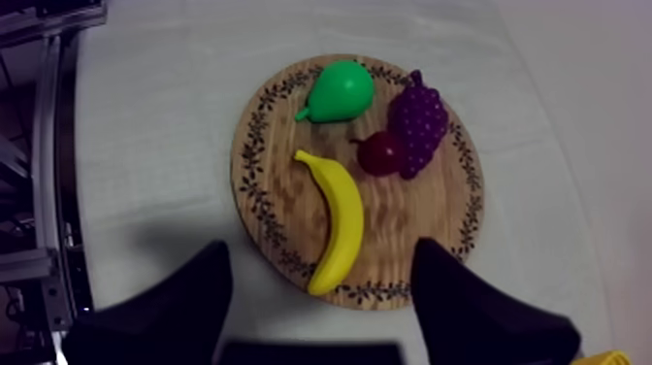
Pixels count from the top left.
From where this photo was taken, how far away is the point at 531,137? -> 0.530 m.
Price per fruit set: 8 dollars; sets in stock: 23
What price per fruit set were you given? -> 8 dollars
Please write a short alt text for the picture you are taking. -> Colorful play fruit on a decorated round wooden board, seen from above between a robot's gripper fingers.
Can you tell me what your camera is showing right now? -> My camera is looking down at a round wooden board with a leafy border, holding several pieces of what look like toy fruit on a white cloth, with my dark gripper fingers at the bottom.
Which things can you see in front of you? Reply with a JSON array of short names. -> ["round wooden board", "yellow banana", "green pear", "purple grapes", "small red fruit", "white tablecloth", "black gripper fingers", "metal frame", "yellow object at the bottom right edge"]
